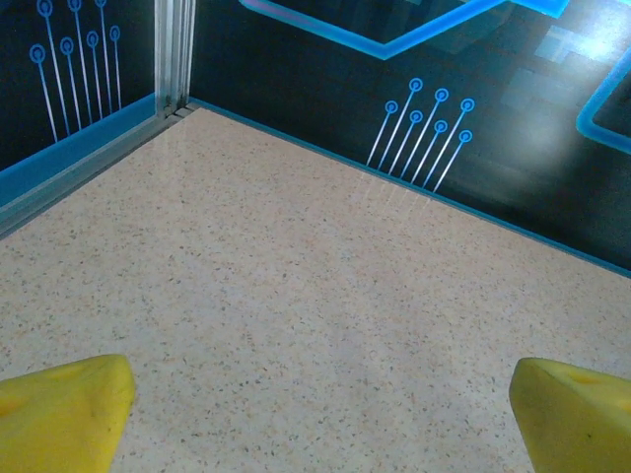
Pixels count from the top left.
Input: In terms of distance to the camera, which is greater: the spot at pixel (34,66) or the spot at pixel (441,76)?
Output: the spot at pixel (441,76)
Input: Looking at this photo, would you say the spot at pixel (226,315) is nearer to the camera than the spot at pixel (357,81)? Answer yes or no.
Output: yes
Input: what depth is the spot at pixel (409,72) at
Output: 50.6 centimetres
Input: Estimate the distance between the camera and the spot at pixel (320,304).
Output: 35.3 centimetres
